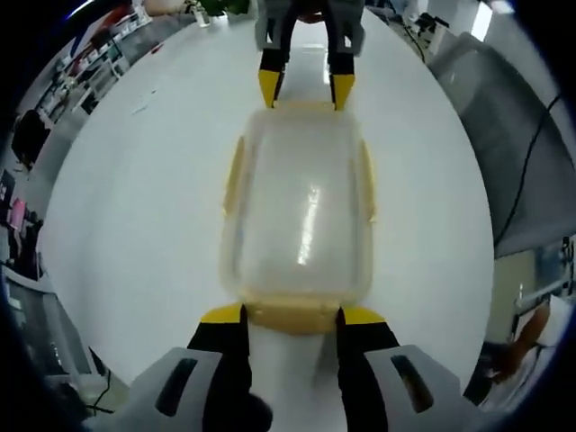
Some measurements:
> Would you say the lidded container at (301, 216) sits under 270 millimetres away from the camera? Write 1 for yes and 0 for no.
1
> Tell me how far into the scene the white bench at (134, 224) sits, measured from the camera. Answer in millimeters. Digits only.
171
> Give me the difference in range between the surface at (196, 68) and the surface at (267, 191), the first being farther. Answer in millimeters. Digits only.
108
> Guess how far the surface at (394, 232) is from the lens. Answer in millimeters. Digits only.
151
